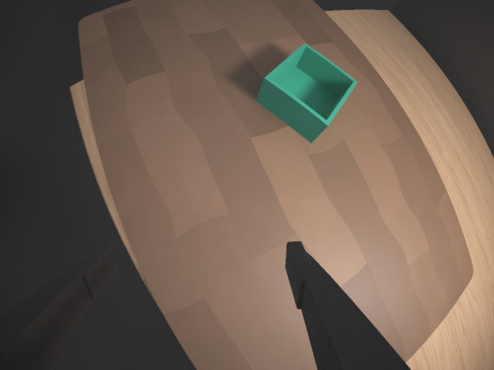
[request] The tray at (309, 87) closer than 40 cm to the fingertips?
[reply] yes
[request] Report the distance the surface at (94, 166) lies ahead of the fingertips along the gripper's heading. Reply in plain English.
[reply] The remaining forward travel before the fingers are even with the surface at (94, 166) is 13.4 cm.
[request] If I want the fingers aimed exactly at the surface at (94, 166), how do I shift them without going forward? Reply in plain English.
[reply] The alignment correction needed for the surface at (94, 166) in the tool frame is 13.6 cm to the left and 1.8 cm up.
[request] In the wrist camera image, what side-to-side and up-down translation aligns the tool tip with the surface at (106, 45)? Reply in plain English.
[reply] Getting the TCP in line with the surface at (106, 45) takes 16.9 cm to the left and 17.8 cm up.
[request] So if I just push forward from here, do I pass within 5 cm of the surface at (211, 94)?
[reply] no
